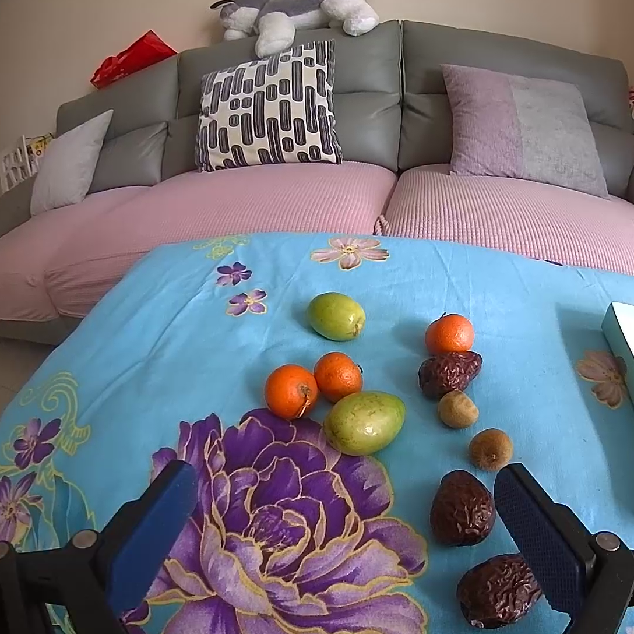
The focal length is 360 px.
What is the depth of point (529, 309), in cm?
31.5
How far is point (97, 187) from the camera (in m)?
0.965
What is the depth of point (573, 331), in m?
0.290
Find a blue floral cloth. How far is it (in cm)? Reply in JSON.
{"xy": [306, 583], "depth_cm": 15.2}
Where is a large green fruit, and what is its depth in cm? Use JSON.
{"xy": [364, 422], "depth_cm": 19.6}
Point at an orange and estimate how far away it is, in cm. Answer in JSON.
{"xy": [338, 377], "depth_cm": 22.9}
